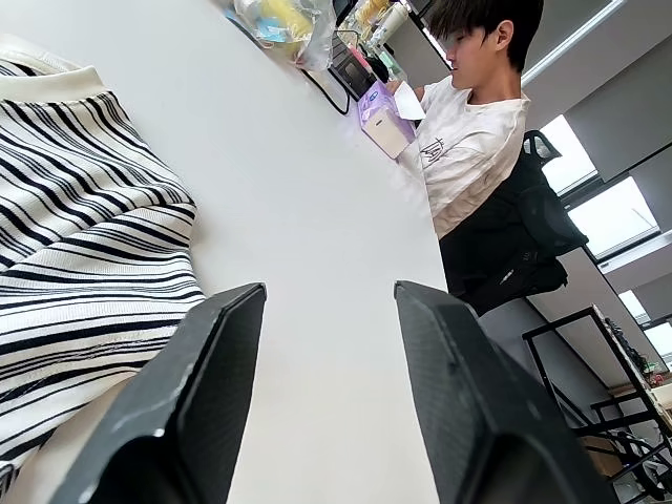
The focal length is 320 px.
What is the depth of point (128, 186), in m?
0.181
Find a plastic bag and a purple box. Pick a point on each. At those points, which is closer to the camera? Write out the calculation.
Plastic bag: at (277, 21), depth ≈ 48.1 cm
Purple box: at (382, 105), depth ≈ 61.2 cm
Compare the depths: 48.1 < 61.2
Closer to the camera: plastic bag
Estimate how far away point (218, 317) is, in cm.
7.3
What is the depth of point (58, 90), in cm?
18.0
